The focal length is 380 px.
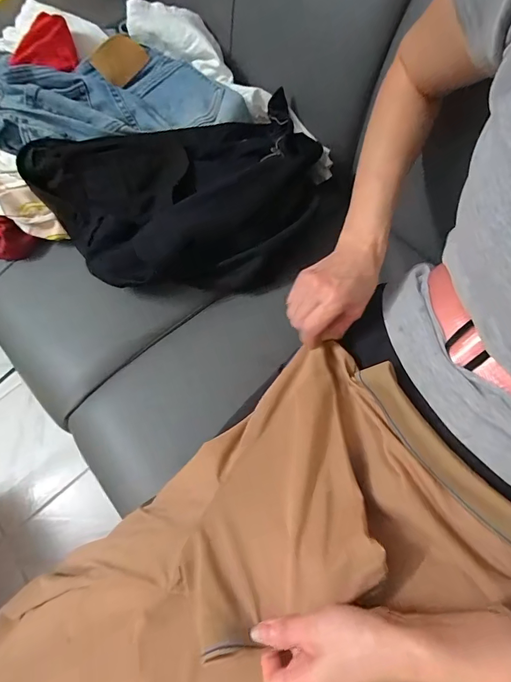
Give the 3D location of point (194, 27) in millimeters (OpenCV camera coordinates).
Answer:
(-98, -501, 610)

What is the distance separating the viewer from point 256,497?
35.6 cm

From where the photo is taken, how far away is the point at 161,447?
2.017 feet

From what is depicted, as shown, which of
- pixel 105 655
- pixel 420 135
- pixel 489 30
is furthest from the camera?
pixel 420 135

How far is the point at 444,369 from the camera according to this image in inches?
13.20

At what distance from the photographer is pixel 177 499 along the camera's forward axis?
0.379 m

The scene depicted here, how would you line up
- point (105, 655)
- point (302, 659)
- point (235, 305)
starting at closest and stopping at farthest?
1. point (302, 659)
2. point (105, 655)
3. point (235, 305)

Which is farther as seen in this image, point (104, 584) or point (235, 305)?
point (235, 305)

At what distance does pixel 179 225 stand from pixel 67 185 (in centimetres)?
19.1

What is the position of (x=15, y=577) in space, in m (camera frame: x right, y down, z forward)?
(-0.487, 0.481, 0.775)

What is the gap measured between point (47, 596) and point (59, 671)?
7.2cm

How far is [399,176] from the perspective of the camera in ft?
1.325

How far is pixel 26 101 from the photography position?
54.8 centimetres

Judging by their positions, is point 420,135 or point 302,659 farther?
point 420,135

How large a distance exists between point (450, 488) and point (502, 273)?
182mm

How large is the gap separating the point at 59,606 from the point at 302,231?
1.800 feet

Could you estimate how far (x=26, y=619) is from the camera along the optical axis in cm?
44.6

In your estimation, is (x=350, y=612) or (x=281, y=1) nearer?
(x=350, y=612)

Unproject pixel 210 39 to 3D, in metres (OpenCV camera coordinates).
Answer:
(-0.074, -0.491, 0.621)

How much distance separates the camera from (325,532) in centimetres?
31.8

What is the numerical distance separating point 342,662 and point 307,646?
0.089 ft

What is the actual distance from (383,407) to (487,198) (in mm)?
188

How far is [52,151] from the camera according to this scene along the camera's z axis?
0.540m
